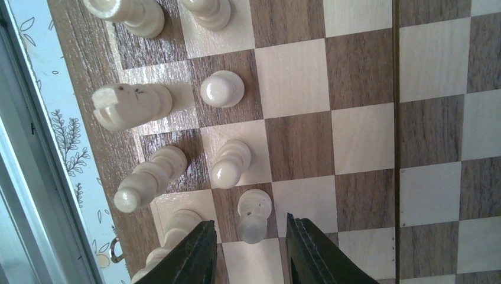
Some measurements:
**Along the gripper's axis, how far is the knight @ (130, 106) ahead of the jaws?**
10 millimeters

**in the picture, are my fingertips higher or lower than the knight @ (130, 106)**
lower

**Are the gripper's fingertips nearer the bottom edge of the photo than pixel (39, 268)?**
no

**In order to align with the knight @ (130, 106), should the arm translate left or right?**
left

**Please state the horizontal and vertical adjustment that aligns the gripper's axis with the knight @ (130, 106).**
43 millimeters left, then 46 millimeters up

